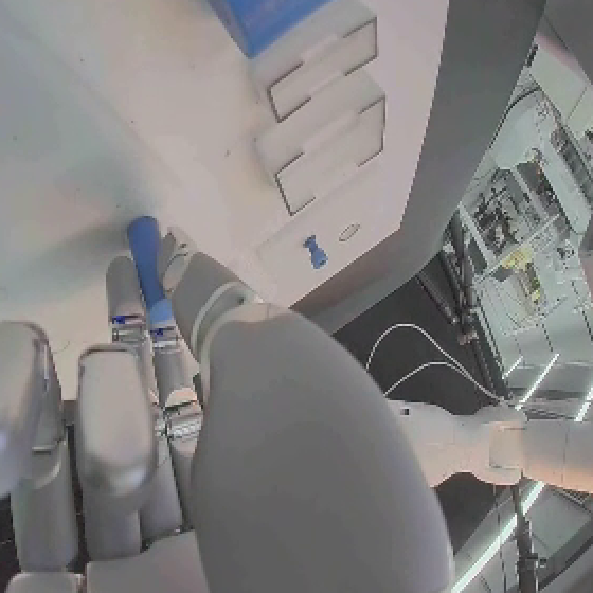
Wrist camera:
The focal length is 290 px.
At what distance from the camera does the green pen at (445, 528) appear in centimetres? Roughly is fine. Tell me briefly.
I can't see the green pen here.
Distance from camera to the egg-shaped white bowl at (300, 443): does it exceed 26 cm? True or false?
I can't spot any egg-shaped white bowl.
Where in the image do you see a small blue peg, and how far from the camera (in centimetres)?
(149, 276), 12 cm
